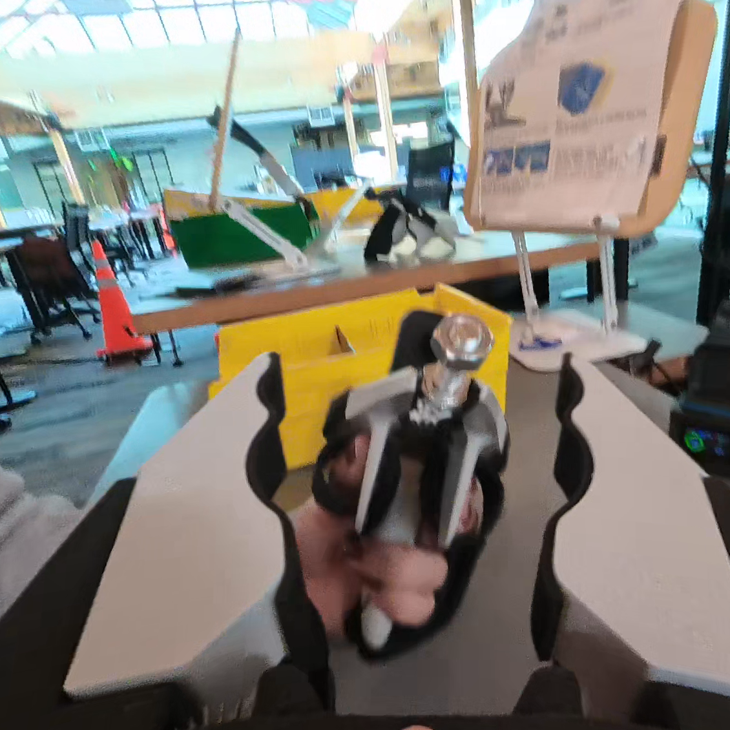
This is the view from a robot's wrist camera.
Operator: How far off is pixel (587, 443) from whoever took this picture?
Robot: Maybe 0.093 m.
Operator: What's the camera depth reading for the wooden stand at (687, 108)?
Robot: I'd estimate 0.512 m.
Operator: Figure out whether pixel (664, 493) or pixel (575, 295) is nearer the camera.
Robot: Pixel (664, 493) sits closer.
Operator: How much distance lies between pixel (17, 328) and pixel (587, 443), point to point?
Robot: They're about 5.650 m apart.
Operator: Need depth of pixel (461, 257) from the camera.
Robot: 0.832 m.
